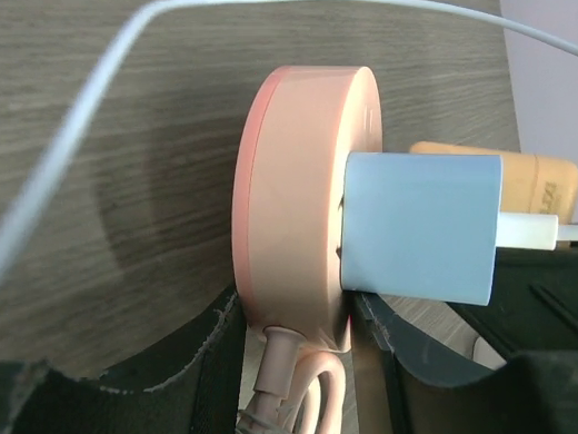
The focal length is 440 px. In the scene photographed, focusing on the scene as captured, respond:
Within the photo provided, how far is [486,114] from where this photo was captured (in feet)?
1.197

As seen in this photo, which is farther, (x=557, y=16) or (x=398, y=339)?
(x=557, y=16)

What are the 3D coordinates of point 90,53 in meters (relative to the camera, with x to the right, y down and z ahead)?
(-0.063, -0.052, 0.143)

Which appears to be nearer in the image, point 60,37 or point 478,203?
point 478,203

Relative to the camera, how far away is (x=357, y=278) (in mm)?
123

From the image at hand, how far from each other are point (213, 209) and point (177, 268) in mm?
27

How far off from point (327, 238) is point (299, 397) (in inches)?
2.40

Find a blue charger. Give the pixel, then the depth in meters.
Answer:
(421,229), 0.116 meters

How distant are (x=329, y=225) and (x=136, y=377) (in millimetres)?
60

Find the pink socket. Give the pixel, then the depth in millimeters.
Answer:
(299,190), 113 millimeters

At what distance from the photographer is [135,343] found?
145 millimetres

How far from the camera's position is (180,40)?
166 millimetres

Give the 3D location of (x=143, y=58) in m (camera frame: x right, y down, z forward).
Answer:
(-0.050, -0.055, 0.156)

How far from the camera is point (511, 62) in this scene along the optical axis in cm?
41.9

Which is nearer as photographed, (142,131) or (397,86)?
(142,131)

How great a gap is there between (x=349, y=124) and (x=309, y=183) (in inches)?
0.91

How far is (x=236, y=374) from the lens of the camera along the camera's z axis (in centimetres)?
11.3

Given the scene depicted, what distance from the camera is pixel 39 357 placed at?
12.6 cm

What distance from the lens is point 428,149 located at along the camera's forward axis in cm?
16.8
